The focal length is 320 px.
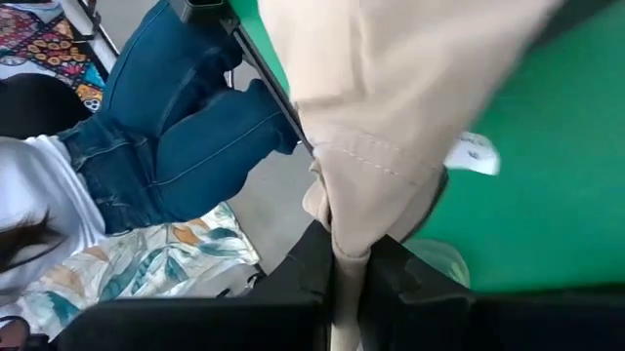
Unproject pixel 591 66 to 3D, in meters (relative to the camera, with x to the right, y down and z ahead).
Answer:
(0.179, -0.070, 0.200)

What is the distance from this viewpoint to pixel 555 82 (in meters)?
0.214

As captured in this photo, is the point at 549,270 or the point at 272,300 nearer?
the point at 272,300

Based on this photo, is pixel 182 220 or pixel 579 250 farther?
pixel 182 220

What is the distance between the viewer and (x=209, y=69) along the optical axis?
0.663 m

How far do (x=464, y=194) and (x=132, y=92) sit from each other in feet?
2.249

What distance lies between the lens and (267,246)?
2069 millimetres

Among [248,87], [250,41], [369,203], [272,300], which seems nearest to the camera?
[272,300]

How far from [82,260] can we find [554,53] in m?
2.193

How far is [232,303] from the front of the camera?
3.4cm

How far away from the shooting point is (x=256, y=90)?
626 mm

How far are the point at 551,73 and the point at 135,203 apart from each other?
765 mm

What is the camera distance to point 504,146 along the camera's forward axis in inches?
9.82

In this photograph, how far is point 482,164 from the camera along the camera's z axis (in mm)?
265

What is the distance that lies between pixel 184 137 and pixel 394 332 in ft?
2.255

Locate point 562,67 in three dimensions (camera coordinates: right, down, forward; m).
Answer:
(0.167, -0.073, 0.208)

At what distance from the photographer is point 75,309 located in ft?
5.423
